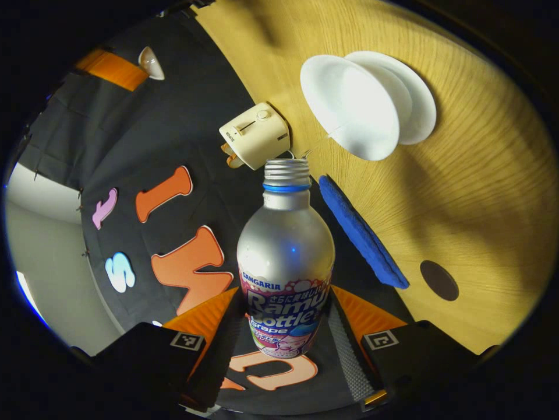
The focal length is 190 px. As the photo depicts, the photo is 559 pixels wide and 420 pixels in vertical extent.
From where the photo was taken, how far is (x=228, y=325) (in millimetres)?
89

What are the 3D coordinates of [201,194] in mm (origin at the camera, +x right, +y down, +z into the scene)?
(-264, -60, 589)

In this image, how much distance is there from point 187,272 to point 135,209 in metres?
0.379

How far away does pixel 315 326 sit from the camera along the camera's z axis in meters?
0.114

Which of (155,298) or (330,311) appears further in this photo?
(155,298)

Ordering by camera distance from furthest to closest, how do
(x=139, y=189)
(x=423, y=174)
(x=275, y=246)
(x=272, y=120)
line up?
(x=139, y=189)
(x=272, y=120)
(x=423, y=174)
(x=275, y=246)

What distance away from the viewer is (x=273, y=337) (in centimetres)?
10.6

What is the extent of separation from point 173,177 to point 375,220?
2.079 feet

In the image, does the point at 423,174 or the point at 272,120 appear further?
the point at 272,120

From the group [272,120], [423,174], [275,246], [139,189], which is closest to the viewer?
[275,246]

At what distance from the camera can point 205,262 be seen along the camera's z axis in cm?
48.9

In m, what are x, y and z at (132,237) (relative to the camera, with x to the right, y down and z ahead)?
(-0.569, 0.115, 0.549)

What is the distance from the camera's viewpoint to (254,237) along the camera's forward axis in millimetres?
97

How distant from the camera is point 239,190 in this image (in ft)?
1.925

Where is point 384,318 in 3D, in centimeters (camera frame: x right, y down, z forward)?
(6.2, 7.2, 7.9)

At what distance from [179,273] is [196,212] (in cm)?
22.8

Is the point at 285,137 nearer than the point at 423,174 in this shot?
No

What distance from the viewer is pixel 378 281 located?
1.398 ft

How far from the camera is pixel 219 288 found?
0.454 m

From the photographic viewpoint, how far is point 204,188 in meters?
0.593

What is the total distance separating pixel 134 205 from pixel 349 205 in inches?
29.88

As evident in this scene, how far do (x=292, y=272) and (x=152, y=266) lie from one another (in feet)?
2.048

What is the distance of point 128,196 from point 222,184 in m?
0.424
